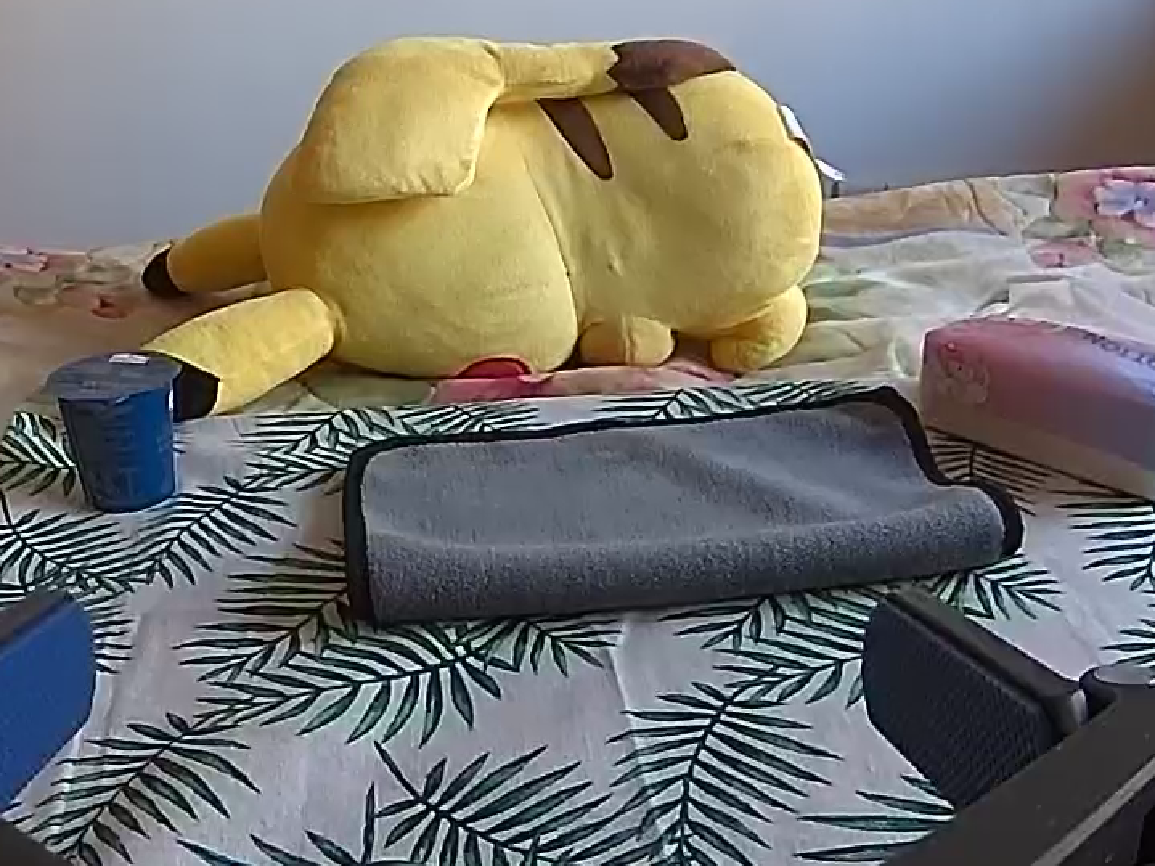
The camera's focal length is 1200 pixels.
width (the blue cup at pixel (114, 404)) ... 5.3 cm
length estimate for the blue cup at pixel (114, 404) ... 7.8 cm
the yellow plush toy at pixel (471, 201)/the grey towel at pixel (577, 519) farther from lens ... The yellow plush toy
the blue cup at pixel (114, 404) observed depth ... 54.8 cm
